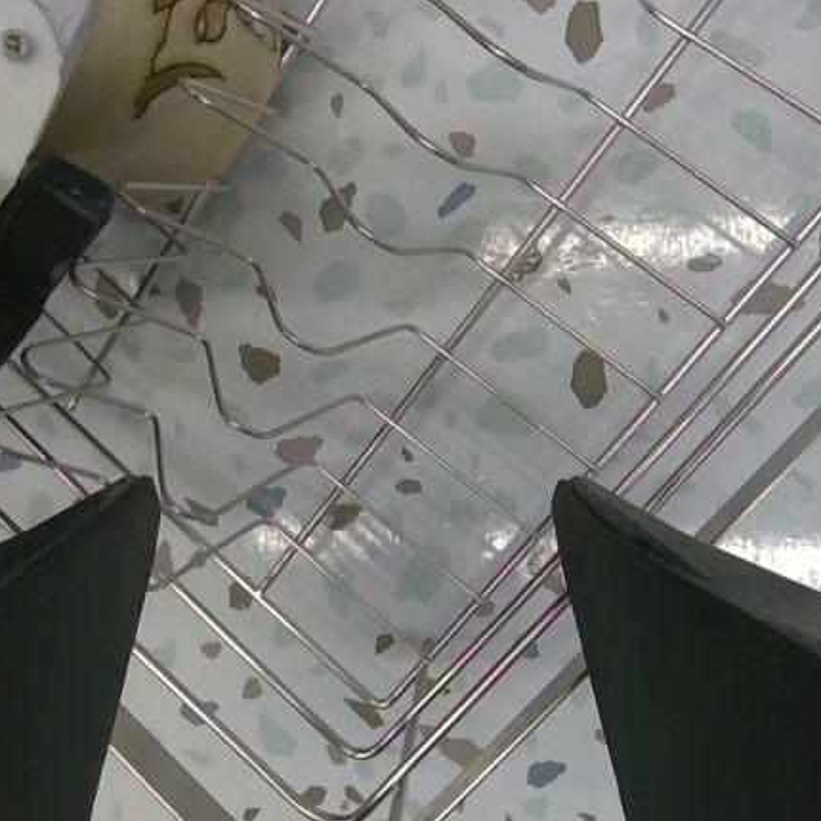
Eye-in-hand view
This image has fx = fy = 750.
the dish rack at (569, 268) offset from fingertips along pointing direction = 12 centimeters
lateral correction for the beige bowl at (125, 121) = Left
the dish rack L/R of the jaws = Right
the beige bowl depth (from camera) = 23 centimeters
